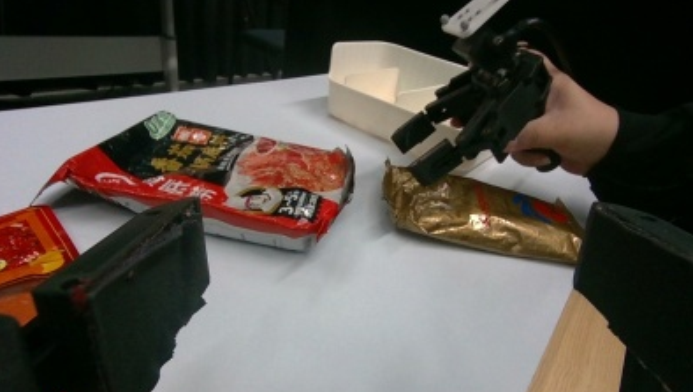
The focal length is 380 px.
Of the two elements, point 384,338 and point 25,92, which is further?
point 25,92

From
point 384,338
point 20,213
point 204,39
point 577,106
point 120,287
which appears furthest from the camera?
point 204,39

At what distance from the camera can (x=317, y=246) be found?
0.939ft

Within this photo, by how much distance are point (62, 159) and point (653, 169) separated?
0.499 meters

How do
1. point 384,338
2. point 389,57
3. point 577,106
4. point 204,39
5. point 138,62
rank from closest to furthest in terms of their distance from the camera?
point 384,338 → point 577,106 → point 389,57 → point 138,62 → point 204,39

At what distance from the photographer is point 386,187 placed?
1.094 ft

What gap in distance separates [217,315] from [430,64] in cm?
45.2

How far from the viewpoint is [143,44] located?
166.0cm

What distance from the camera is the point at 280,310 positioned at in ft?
0.755

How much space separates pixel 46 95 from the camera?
1827mm

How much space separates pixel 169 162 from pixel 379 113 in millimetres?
245

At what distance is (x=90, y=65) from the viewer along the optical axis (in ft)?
5.120

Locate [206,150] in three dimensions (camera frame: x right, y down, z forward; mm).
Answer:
(-127, -41, 350)

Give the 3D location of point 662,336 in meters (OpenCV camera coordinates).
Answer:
(0.056, 0.025, 0.065)

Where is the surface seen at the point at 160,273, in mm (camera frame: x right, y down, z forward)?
(-34, 14, 71)

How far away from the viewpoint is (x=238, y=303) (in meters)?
0.229

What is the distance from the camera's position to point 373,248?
0.297 metres

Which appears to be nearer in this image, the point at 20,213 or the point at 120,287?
the point at 120,287

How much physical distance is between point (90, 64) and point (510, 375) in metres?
1.859

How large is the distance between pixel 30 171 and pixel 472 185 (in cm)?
36.6

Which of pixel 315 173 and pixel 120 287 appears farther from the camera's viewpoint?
pixel 315 173

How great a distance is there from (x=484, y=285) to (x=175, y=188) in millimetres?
237

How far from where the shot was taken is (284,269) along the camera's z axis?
0.853 feet
